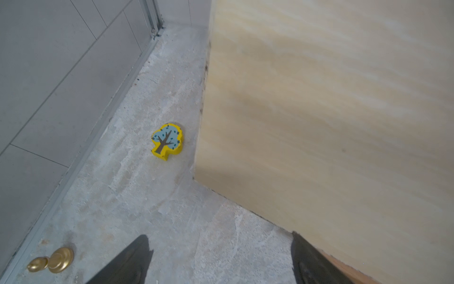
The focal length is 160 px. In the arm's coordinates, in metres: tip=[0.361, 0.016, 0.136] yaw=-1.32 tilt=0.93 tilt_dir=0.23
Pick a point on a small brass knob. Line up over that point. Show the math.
Small brass knob: pixel (50, 263)
Spot straight below the gripper: (218, 235)
Offset right in the picture ~ -0.205 m
Offset up in the picture ~ -0.027 m
Picture right, in the arm's axes = (cos(yaw), sin(yaw)) = (cos(-1.32), sin(-1.32)) = (0.248, -0.969)
Picture up, in the arm's axes = (-sin(yaw), cos(yaw)) = (0.969, 0.248)
Move = offset right * picture right + offset up * picture up = -0.205 * (0.248, -0.969) + (-0.027) * (0.969, 0.248) = (-0.077, 0.192) m
Target = tip + move = (0.361, 0.016) + (-0.077, 0.192) = (0.284, 0.208) m
Length of the move = sqrt((-0.077)**2 + 0.192**2) = 0.207 m
Lined up before the move (within 0.02 m)? 0.207 >= 0.02, so no
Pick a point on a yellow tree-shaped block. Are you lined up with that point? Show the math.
Yellow tree-shaped block: pixel (167, 141)
Spot straight below the gripper: (218, 235)
Offset right in the picture ~ -0.080 m
Offset up in the picture ~ 0.123 m
Picture right, in the arm's axes = (cos(yaw), sin(yaw)) = (cos(-1.32), sin(-1.32)) = (0.248, -0.969)
Picture up, in the arm's axes = (-sin(yaw), cos(yaw)) = (0.969, 0.248)
Move = offset right * picture right + offset up * picture up = -0.080 * (0.248, -0.969) + 0.123 * (0.969, 0.248) = (0.099, 0.108) m
Target = tip + move = (0.361, 0.016) + (0.099, 0.108) = (0.460, 0.124) m
Length of the move = sqrt(0.099**2 + 0.108**2) = 0.147 m
Lined up (within 0.02 m)? 0.147 >= 0.02, so no
